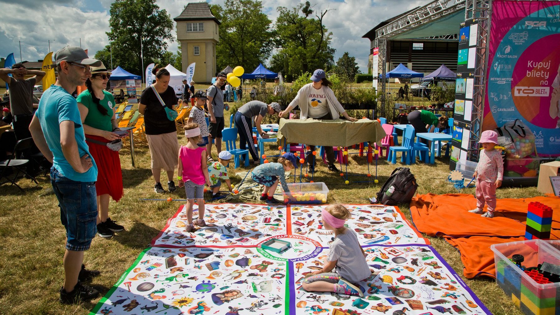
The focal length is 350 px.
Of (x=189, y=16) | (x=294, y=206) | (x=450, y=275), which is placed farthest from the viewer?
(x=189, y=16)

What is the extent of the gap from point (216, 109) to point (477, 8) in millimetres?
5228

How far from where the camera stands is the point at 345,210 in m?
3.06

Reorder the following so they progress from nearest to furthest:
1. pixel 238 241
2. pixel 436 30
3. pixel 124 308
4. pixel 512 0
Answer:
1. pixel 124 308
2. pixel 238 241
3. pixel 512 0
4. pixel 436 30

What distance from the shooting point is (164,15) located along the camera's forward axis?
52.0m

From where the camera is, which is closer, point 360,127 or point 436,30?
point 360,127

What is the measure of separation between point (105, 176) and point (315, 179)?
3.85m

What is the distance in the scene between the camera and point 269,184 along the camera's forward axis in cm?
546

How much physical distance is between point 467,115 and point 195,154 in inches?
208

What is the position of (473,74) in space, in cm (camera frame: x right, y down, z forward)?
(358, -154, 650)

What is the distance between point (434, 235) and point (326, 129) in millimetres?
2759

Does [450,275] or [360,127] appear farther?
[360,127]

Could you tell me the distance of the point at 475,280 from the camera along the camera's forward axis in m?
3.34

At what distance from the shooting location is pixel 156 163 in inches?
224

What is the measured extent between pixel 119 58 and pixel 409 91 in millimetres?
41246

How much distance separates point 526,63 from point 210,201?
6216mm

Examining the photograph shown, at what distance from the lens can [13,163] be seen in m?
5.98

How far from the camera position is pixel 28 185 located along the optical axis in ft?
20.6

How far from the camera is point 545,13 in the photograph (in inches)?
252

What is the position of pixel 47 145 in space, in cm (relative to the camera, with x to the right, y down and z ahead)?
(-193, -10, 291)

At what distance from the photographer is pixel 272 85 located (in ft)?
52.7

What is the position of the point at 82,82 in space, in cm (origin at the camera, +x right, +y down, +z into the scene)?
(-159, -60, 282)
